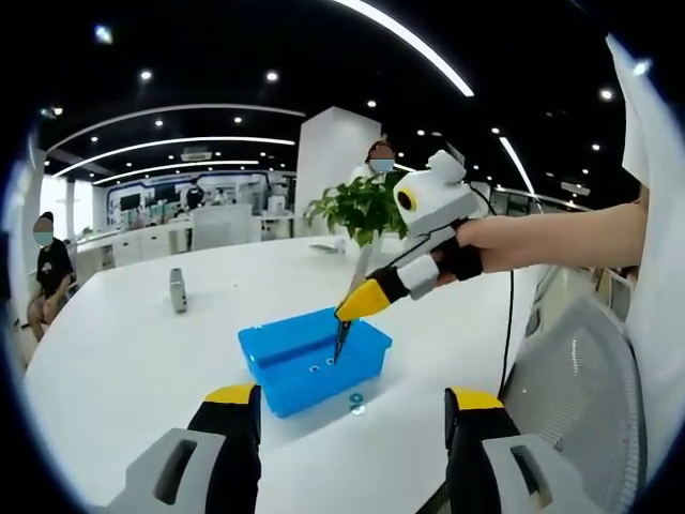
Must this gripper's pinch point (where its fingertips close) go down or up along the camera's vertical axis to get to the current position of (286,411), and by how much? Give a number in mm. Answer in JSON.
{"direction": "down", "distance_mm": 83}

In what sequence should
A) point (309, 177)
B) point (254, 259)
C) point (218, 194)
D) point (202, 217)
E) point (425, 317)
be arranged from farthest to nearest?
point (218, 194)
point (309, 177)
point (202, 217)
point (254, 259)
point (425, 317)

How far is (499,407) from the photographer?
0.07 m

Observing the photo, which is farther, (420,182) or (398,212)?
(398,212)

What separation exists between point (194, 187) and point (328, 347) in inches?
197.93

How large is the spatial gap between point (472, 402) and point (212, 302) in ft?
1.69

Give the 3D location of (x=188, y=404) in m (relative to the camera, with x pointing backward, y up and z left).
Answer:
(-0.184, -0.150, 0.198)

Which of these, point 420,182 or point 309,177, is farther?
point 309,177

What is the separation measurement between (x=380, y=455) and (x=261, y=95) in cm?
353.3

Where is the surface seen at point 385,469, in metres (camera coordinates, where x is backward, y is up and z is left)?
(-0.152, -0.177, -0.028)

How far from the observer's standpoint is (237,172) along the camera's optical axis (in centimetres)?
416.5

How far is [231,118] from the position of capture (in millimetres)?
2629

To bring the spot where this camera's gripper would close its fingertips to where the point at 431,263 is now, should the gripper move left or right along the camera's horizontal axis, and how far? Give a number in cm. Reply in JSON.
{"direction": "right", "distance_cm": 6.1}

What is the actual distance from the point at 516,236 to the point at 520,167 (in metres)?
4.59

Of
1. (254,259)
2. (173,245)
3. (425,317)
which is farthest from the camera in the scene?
(173,245)

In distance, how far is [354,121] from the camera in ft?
8.27

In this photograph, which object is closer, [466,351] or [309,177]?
[466,351]

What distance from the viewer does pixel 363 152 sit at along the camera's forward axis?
2.75 m

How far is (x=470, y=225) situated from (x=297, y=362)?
0.27m

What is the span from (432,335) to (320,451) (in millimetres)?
286

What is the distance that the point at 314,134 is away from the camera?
2683 mm

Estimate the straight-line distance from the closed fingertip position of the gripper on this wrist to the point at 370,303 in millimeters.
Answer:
88

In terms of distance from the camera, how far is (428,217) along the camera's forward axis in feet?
0.68

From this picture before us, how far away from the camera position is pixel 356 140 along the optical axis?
8.636 feet

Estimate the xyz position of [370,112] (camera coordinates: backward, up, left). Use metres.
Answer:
(-2.676, 2.420, -0.228)

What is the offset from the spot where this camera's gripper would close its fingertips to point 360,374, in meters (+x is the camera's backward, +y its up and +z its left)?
(-0.144, -0.059, -0.002)

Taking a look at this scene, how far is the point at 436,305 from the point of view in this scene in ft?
1.67
